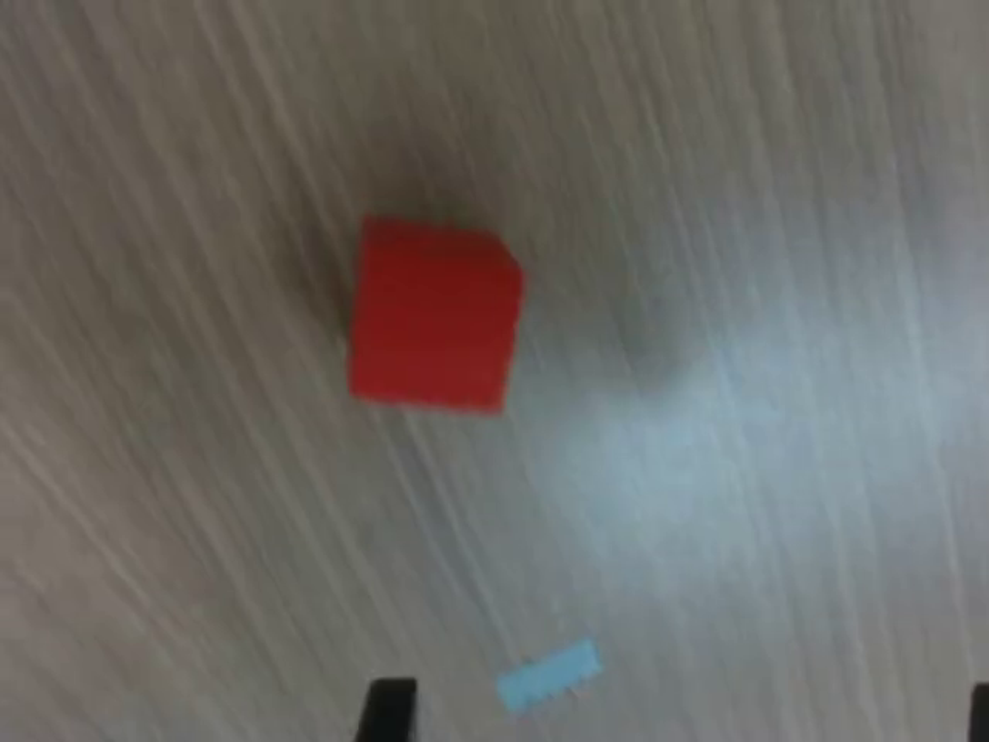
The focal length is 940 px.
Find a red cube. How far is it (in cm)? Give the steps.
Pixel: (438, 286)
Endpoints: (356, 307), (514, 323)
Apparent size = √((514 − 356)² + (323 − 307)²) = 159 px
Actual size ≈ 2.5 cm
Distance from the camera = focal length × actual size / apparent size = 940 × 2.5 / 159 = 14.8 cm
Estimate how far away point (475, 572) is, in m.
0.199
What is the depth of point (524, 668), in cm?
21.1
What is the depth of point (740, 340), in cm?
19.0
